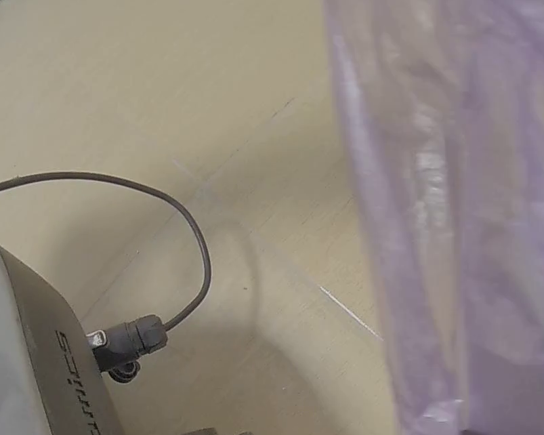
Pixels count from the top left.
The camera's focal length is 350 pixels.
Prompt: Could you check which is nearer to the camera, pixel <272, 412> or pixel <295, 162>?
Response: Should be pixel <272, 412>.

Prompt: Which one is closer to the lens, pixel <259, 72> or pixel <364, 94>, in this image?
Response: Pixel <364, 94> sits closer.

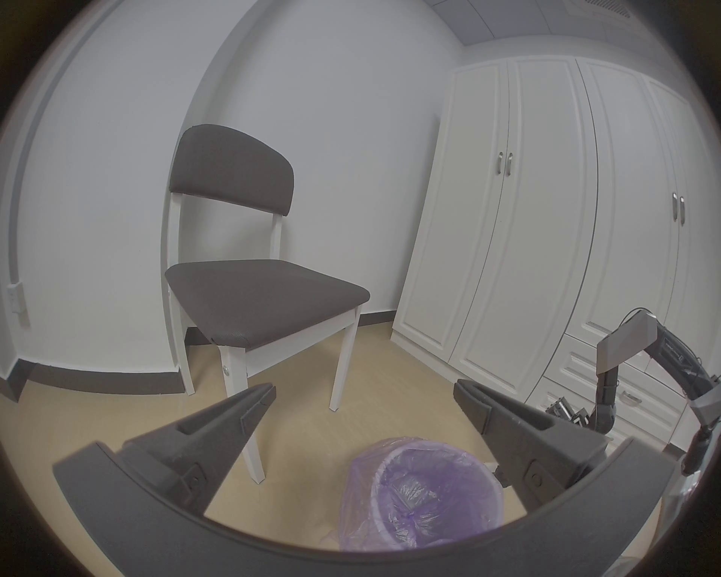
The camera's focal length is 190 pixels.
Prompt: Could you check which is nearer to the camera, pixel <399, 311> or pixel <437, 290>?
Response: Should be pixel <437, 290>.

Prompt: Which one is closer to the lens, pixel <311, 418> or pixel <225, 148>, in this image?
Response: Pixel <225, 148> sits closer.

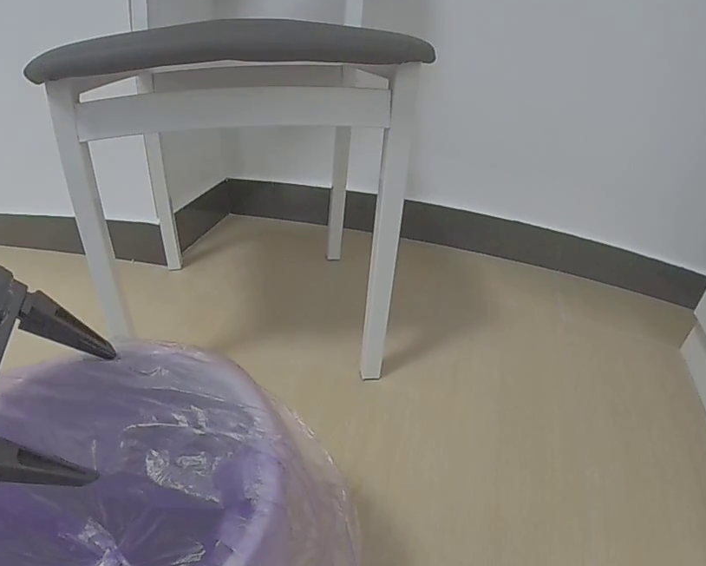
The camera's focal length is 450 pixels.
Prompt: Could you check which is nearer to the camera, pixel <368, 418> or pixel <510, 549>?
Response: Should be pixel <510, 549>.

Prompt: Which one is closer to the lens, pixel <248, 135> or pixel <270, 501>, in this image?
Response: Pixel <270, 501> sits closer.

